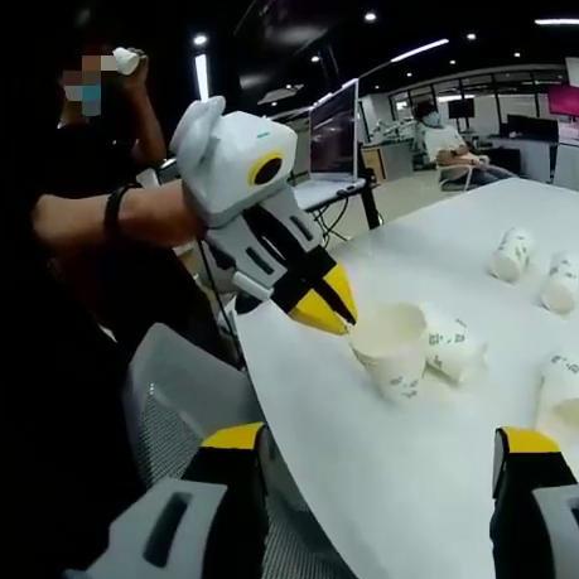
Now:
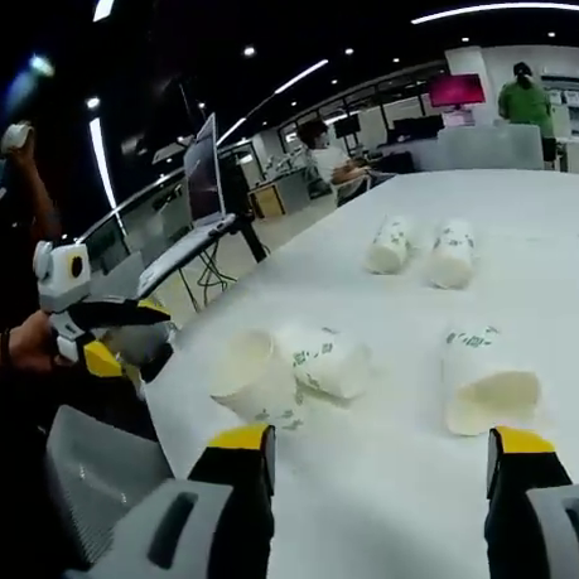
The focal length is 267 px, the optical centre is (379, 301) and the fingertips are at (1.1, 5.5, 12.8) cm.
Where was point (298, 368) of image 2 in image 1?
[430, 348]
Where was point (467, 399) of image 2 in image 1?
[558, 411]
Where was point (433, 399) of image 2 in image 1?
[528, 403]
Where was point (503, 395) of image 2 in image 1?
out of view
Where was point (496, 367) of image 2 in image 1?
out of view
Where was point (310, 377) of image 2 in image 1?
[437, 358]
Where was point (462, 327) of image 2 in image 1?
[566, 353]
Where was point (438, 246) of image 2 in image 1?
[555, 273]
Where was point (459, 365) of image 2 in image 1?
[558, 383]
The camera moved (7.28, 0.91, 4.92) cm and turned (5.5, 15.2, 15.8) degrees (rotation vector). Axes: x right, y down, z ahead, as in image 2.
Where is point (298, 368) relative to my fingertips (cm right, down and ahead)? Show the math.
In image 1: (430, 348)
Lens distortion: too large to triangulate
Depth ≈ 23.6 cm
Right of the camera ≈ -7.6 cm
Down from the camera ≈ 6.4 cm
From the fingertips = (right, down, depth) - fingertips = (-7.6, 6.4, 23.6) - (1.1, 5.5, 12.8) = (-8.7, 0.9, 10.8) cm
Would closing now pinch that exact spot? no
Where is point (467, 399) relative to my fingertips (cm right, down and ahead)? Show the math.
In image 1: (558, 411)
Lens distortion: too large to triangulate
Depth ≈ 17.1 cm
Right of the camera ≈ 6.2 cm
Down from the camera ≈ 6.9 cm
From the fingertips = (right, down, depth) - fingertips = (6.2, 6.9, 17.1) - (1.1, 5.5, 12.8) = (5.1, 1.4, 4.3) cm
Would closing now pinch that exact spot? no
